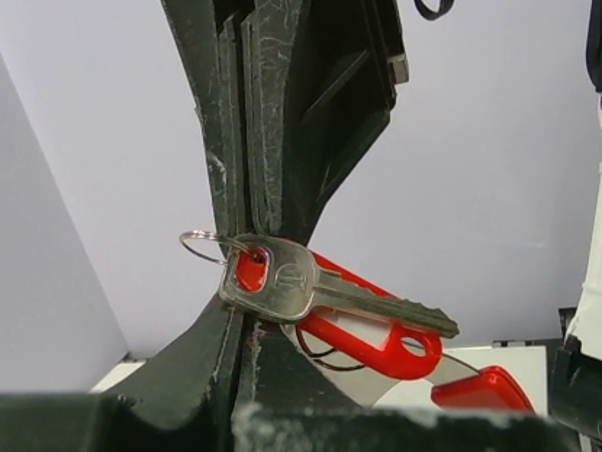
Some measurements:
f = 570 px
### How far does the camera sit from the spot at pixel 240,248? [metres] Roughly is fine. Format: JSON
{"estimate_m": 0.14}

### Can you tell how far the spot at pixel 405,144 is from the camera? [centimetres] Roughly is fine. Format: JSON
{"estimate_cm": 75}

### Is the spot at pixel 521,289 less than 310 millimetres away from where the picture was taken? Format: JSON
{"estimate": false}

